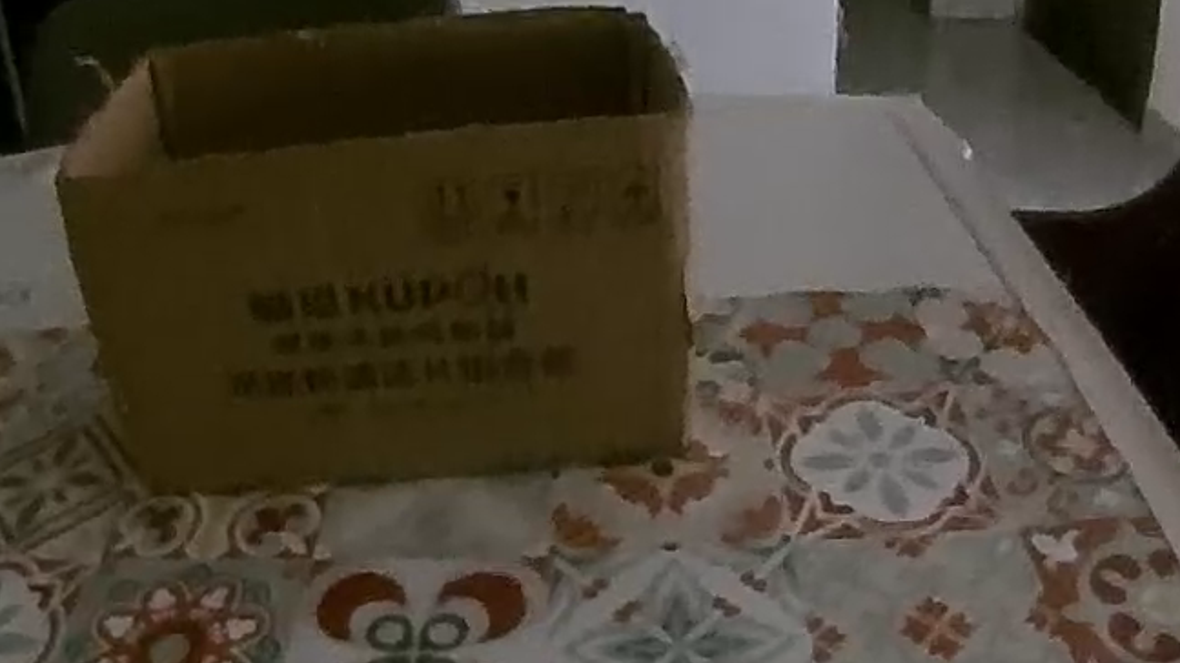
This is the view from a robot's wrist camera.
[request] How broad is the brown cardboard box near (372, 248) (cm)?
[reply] 22.1 cm.
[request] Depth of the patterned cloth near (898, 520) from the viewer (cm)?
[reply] 41.5 cm.
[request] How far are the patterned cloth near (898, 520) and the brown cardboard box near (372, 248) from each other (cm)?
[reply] 22.0 cm.
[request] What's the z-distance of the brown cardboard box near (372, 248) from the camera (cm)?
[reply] 38.7 cm.
